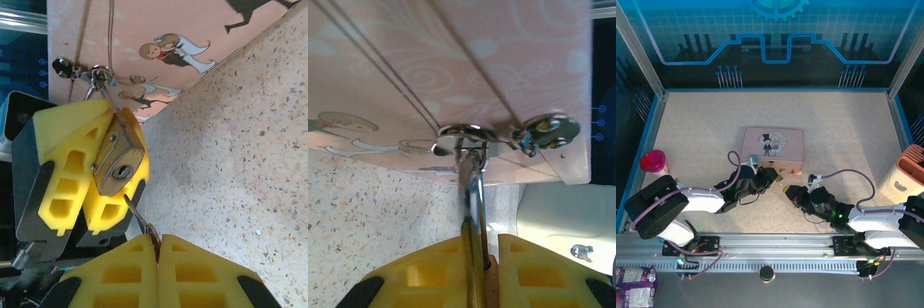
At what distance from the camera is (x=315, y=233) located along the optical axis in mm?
134

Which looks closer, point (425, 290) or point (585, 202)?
point (425, 290)

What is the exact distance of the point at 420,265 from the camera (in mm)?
72

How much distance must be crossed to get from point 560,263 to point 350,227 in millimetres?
123

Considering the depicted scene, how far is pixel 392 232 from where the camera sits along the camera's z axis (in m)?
0.18

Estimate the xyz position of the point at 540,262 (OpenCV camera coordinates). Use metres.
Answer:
(0.021, 0.029, 0.070)

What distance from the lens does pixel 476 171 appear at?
0.221 ft

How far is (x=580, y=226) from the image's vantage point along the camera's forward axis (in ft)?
1.41

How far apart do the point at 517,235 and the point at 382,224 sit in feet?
1.24

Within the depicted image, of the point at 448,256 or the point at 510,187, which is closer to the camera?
the point at 448,256

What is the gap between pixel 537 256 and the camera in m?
0.07

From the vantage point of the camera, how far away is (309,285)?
13.4 centimetres

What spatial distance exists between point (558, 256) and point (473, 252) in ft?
0.08

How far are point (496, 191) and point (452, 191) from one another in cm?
13.2

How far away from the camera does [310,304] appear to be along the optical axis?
0.14 meters

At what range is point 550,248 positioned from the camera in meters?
0.48

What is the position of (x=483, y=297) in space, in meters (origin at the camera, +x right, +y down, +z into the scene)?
(0.005, 0.036, 0.065)

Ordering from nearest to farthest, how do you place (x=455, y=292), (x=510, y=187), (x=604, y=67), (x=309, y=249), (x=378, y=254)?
(x=455, y=292)
(x=309, y=249)
(x=378, y=254)
(x=510, y=187)
(x=604, y=67)

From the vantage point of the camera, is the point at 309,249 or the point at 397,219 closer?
the point at 309,249

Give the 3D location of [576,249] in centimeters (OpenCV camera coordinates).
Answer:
(20.0, 16.7, 44.8)

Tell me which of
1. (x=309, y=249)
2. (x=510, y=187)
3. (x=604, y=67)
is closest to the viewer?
(x=309, y=249)

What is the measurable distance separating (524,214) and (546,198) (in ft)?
0.17

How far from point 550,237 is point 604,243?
0.09 m
